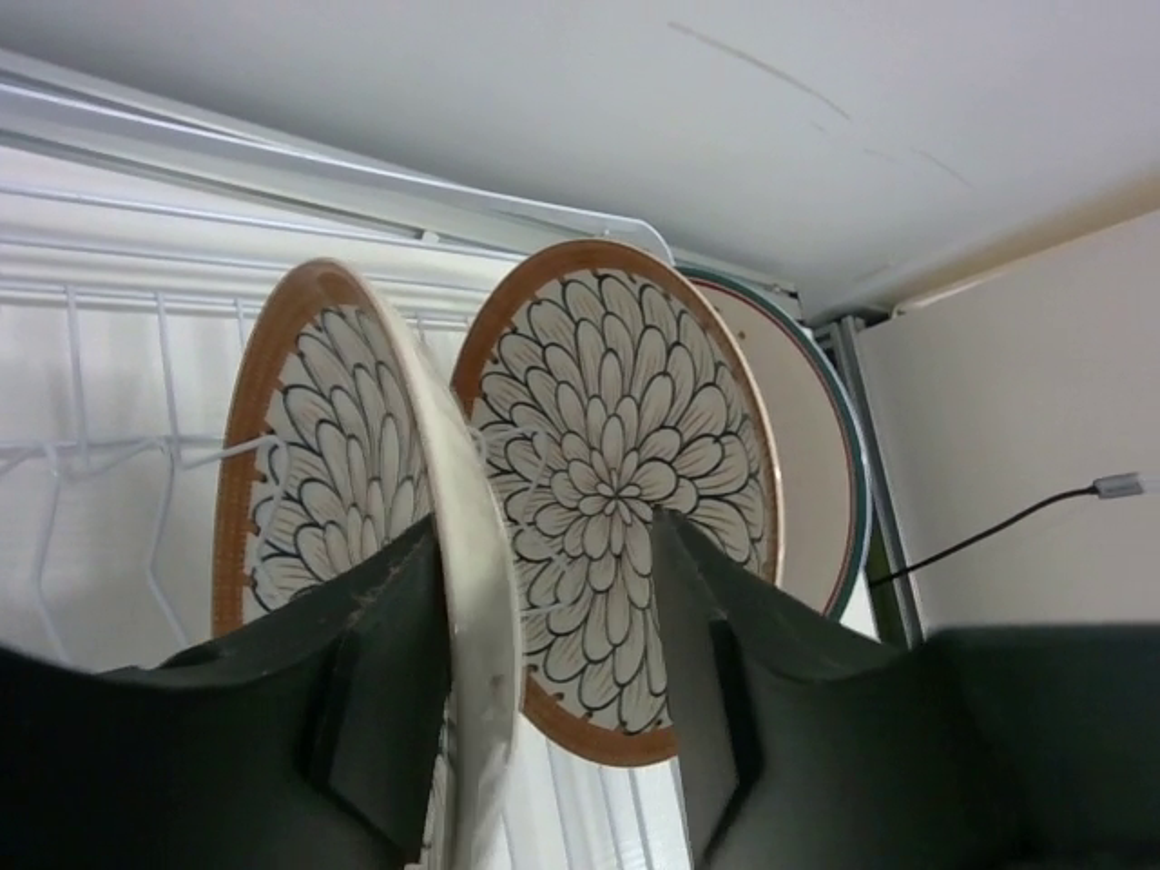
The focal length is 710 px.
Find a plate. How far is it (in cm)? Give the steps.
Position in the image: (811, 417)
Edge pixels: (753, 291), (848, 595)
Apparent size = √((848 − 753)² + (595 − 291)²) = 318 px
Real size ≈ 12.6 cm
Distance = focal length × real size / apparent size = 710 × 12.6 / 318 = 28.1 cm
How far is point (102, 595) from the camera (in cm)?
27.1
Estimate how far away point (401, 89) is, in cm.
39.3
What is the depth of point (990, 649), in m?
0.033
